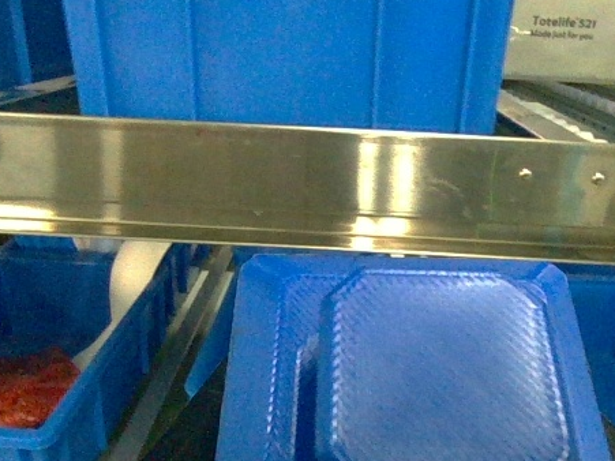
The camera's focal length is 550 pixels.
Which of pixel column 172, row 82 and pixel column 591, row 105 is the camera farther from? pixel column 591, row 105
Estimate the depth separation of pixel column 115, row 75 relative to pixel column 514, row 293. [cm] 34.1 cm
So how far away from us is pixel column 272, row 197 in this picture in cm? 41.8 cm
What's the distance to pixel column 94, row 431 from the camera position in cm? 80.2 cm
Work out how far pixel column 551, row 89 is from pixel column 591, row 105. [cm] 15.9 cm
